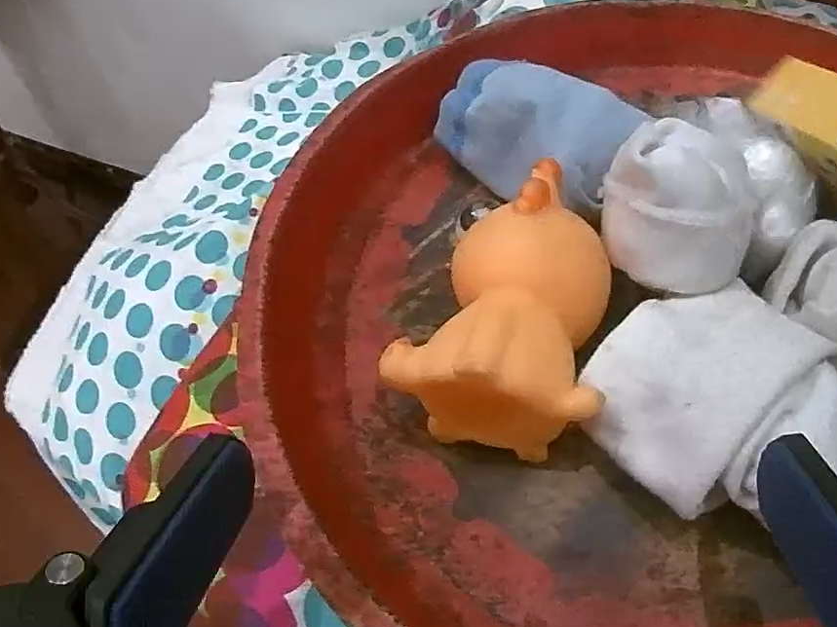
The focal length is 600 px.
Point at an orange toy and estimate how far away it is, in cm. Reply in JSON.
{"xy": [494, 376], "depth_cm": 13.7}
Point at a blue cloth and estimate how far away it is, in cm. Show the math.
Location: (510, 116)
Edges: (499, 195), (564, 74)
Size in pixels = √((564 - 499)² + (195 - 74)²) = 137 px
Real size ≈ 5.3 cm
Depth = focal length × real size / size in pixels = 600 × 5.3 / 137 = 23.2 cm
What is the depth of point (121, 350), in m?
0.34
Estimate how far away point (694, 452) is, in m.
0.13
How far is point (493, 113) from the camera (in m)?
0.22
